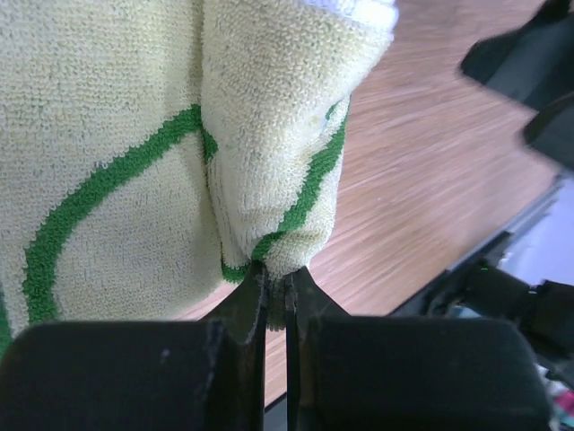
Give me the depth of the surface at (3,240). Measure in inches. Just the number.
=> 3.9
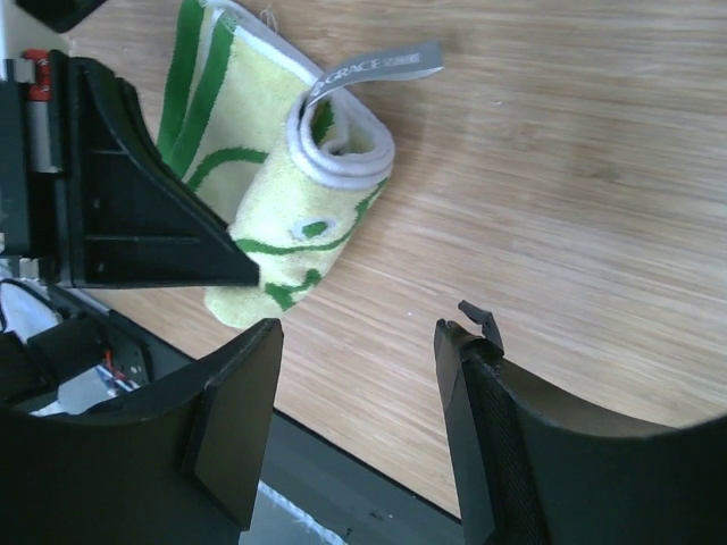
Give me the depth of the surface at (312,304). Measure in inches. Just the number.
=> 11.7
